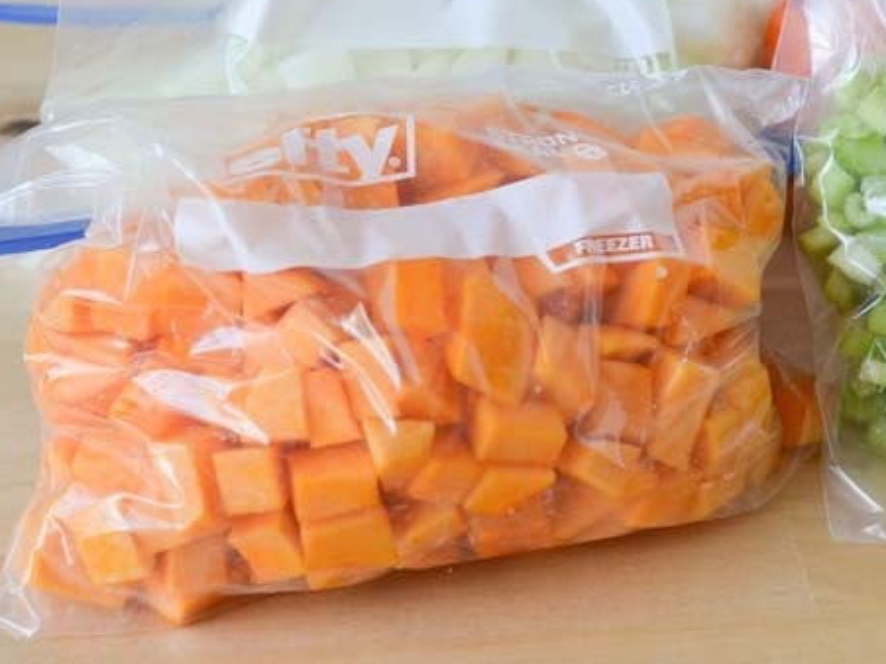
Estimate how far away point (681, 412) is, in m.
0.596
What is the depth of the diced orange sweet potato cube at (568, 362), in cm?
58.3
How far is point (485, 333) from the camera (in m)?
0.577
